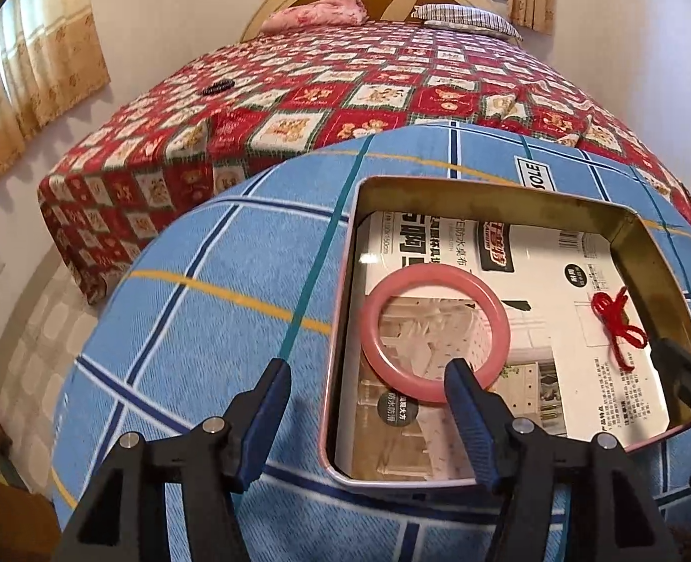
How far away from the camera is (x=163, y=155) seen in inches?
15.10

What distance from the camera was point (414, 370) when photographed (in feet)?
0.452

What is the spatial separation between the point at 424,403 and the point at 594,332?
11.7cm

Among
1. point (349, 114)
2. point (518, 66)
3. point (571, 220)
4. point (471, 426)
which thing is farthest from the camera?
point (518, 66)

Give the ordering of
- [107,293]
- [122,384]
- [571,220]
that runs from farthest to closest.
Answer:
1. [107,293]
2. [571,220]
3. [122,384]

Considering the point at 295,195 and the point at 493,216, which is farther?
the point at 295,195

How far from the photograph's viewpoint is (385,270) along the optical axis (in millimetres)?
173

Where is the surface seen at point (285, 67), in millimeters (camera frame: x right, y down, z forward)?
(-154, -516, 605)

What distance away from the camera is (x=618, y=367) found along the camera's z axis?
0.121 metres

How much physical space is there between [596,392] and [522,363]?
0.051 meters

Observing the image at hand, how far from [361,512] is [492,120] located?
0.402m

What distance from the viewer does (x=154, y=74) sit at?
4.868ft

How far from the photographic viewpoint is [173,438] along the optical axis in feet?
0.228

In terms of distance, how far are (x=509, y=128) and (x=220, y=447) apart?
0.402 metres

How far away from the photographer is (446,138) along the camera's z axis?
253 millimetres

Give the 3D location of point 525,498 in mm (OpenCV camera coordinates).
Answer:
(37, 46, 44)

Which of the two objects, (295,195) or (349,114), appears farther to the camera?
(349,114)

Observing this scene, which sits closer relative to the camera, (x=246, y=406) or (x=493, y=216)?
(x=246, y=406)

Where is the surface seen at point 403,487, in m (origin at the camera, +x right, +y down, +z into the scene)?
(0.019, 0.072, 0.088)

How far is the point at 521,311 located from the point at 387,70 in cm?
51.1

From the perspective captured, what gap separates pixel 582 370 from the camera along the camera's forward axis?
0.413ft

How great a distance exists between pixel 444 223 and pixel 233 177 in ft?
1.062

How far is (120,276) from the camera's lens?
742 mm
